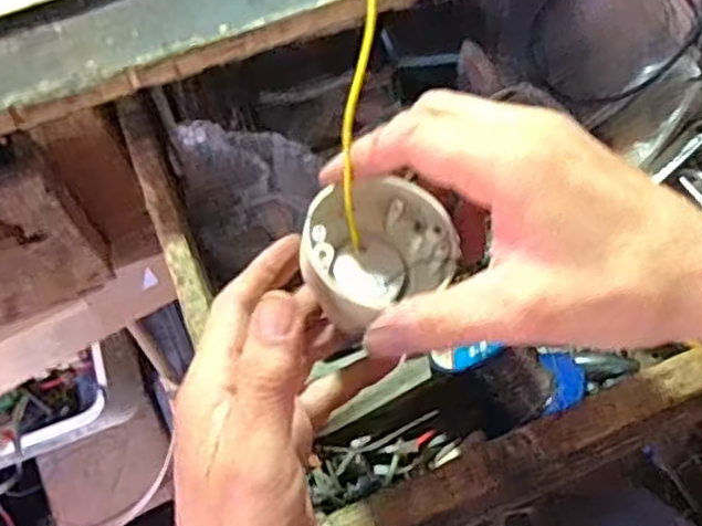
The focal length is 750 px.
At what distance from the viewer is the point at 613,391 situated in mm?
354

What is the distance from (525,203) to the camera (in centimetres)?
26.0

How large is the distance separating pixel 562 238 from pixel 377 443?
0.716ft

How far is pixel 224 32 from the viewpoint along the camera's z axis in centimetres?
37.1

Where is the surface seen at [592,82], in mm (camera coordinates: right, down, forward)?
(163, -122, 499)

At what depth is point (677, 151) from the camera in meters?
0.51

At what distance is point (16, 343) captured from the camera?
2.453 feet

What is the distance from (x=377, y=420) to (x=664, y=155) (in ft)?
0.87

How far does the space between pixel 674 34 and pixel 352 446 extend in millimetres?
333

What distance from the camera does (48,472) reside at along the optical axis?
90.7 centimetres

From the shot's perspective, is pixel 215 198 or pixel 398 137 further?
pixel 215 198

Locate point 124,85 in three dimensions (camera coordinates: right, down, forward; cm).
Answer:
(-11.0, -8.8, 37.0)

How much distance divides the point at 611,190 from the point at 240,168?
0.25 metres

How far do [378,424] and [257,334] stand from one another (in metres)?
0.17

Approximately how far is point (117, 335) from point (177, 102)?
391 mm

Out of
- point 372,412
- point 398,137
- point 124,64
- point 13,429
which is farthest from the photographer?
point 13,429

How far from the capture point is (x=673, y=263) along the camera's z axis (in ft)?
0.83

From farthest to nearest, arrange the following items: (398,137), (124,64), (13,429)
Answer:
(13,429) → (124,64) → (398,137)

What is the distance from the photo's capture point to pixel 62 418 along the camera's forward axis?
0.83 m

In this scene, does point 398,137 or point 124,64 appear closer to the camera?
point 398,137

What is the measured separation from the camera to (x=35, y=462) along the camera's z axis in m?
0.91

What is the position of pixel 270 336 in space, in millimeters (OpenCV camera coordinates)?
(-29, 27, 280)
